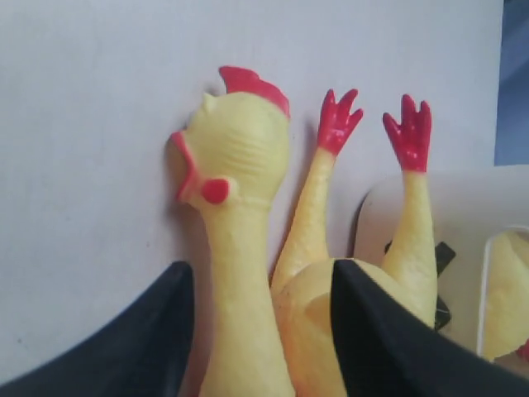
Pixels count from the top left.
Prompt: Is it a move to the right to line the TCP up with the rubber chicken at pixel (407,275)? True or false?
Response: true

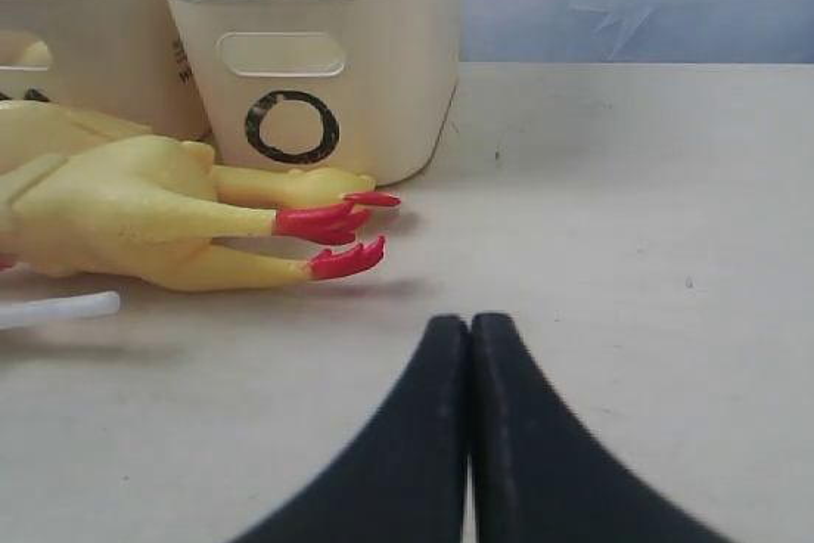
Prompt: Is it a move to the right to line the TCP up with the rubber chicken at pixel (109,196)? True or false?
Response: false

